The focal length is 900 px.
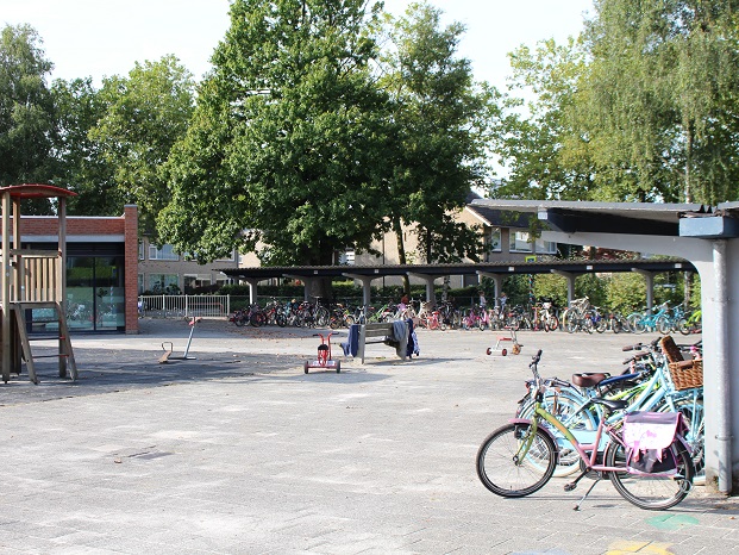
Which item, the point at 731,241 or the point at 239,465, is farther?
the point at 239,465

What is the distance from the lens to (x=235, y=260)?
223ft

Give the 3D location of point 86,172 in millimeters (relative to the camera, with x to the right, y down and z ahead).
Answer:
(-15475, -5756, 48974)

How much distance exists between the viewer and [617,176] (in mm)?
37499

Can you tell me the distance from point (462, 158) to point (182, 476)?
1411 inches

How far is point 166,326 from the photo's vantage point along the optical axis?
124 feet

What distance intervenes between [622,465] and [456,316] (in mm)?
28535

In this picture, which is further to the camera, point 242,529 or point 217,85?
point 217,85

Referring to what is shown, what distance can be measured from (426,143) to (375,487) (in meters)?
33.1

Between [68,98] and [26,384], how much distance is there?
3882cm

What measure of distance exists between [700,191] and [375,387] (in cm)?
2091

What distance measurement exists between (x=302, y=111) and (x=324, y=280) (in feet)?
25.6

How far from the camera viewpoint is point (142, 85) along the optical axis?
50125mm

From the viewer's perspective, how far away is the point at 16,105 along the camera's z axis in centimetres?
4502

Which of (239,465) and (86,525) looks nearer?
(86,525)

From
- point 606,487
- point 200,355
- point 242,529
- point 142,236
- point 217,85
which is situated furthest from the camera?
point 142,236

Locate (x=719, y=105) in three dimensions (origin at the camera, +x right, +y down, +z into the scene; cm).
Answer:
(1187, -584, 3086)

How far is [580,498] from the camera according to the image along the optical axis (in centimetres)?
689

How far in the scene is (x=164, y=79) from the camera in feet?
167

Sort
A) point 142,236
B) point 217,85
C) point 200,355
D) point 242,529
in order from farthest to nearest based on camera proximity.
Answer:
point 142,236 > point 217,85 > point 200,355 > point 242,529

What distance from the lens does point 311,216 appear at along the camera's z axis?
1460 inches

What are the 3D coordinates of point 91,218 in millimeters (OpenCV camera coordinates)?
(-10169, -2152, 32736)

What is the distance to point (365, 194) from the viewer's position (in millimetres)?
37505
